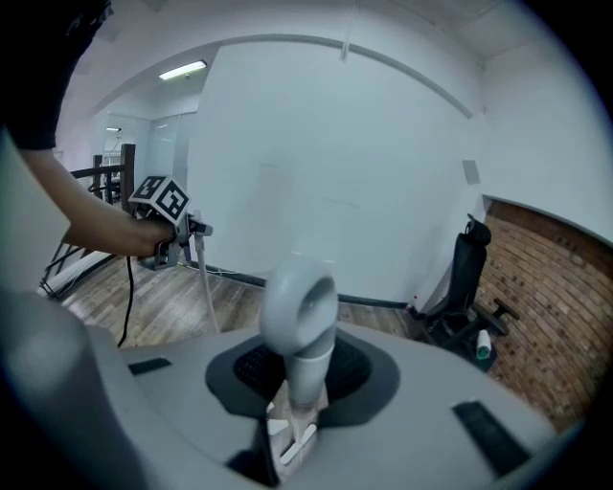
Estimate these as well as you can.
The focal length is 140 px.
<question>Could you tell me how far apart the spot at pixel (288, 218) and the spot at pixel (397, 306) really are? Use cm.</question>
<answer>144.6cm</answer>
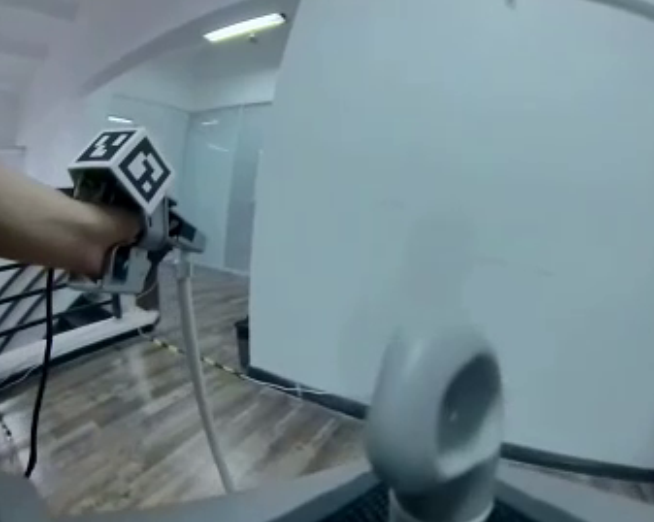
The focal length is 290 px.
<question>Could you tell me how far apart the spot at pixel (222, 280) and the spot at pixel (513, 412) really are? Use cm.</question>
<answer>364.3cm</answer>
